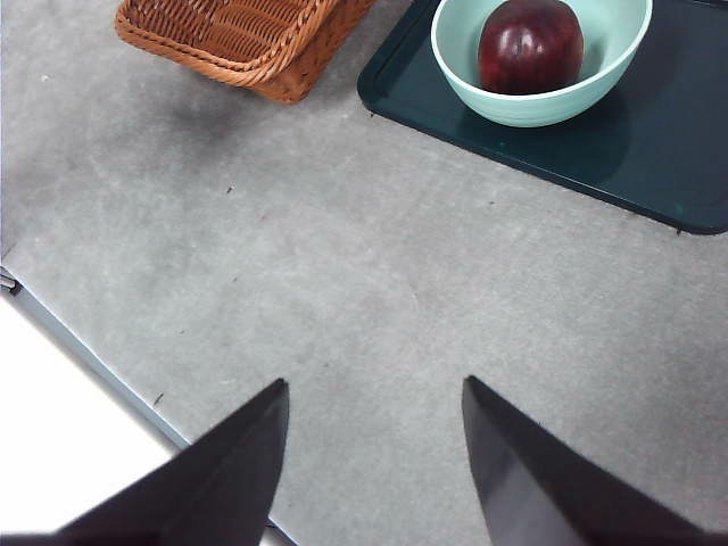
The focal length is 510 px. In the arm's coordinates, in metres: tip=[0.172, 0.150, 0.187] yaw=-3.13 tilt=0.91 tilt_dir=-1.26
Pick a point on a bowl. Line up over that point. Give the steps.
Bowl: pixel (615, 25)
Spot straight below the gripper: (485, 473)
Offset right in the picture ≈ 0.105 m
Offset up in the picture ≈ 0.238 m
Picture right, in the arm's axes = (cos(yaw), sin(yaw)) = (cos(-3.13), sin(-3.13)) = (-1.000, -0.012)
Picture up, in the arm's axes = (-sin(yaw), cos(yaw)) = (0.012, -1.000)
Move = offset right * picture right + offset up * picture up = 0.105 * (-1.000, -0.012) + 0.238 * (0.012, -1.000) = (-0.102, -0.239) m
New position = tip + move = (0.172, 0.150) + (-0.102, -0.239) = (0.070, -0.089) m
Distance to move = sqrt((-0.102)^2 + (-0.239)^2) = 0.260 m
Lined up before the move (within 0.02 m)? 0.260 >= 0.02, so no
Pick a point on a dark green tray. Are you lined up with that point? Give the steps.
Dark green tray: pixel (645, 152)
Spot straight below the gripper: (485, 473)
Offset right in the picture ≈ 0.110 m
Offset up in the picture ≈ 0.171 m
Picture right, in the arm's axes = (cos(yaw), sin(yaw)) = (cos(-3.13), sin(-3.13)) = (-1.000, -0.012)
Picture up, in the arm's axes = (-sin(yaw), cos(yaw)) = (0.012, -1.000)
Move = offset right * picture right + offset up * picture up = 0.110 * (-1.000, -0.012) + 0.171 * (0.012, -1.000) = (-0.108, -0.172) m
New position = tip + move = (0.172, 0.150) + (-0.108, -0.172) = (0.064, -0.022) m
Distance to move = sqrt((-0.108)^2 + (-0.172)^2) = 0.203 m
Lined up (within 0.02 m)? 0.203 >= 0.02, so no
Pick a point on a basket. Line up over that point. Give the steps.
Basket: pixel (269, 63)
Spot straight below the gripper: (485, 473)
Offset right in the picture ≈ -0.106 m
Offset up in the picture ≈ 0.246 m
Picture right, in the arm's axes = (cos(yaw), sin(yaw)) = (cos(-3.13), sin(-3.13)) = (-1.000, -0.012)
Picture up, in the arm's axes = (-sin(yaw), cos(yaw)) = (0.012, -1.000)
Move = offset right * picture right + offset up * picture up = -0.106 * (-1.000, -0.012) + 0.246 * (0.012, -1.000) = (0.109, -0.245) m
New position = tip + move = (0.172, 0.150) + (0.109, -0.245) = (0.281, -0.095) m
Distance to move = sqrt(0.109^2 + (-0.245)^2) = 0.268 m
Lined up before the move (within 0.02 m)? 0.268 >= 0.02, so no
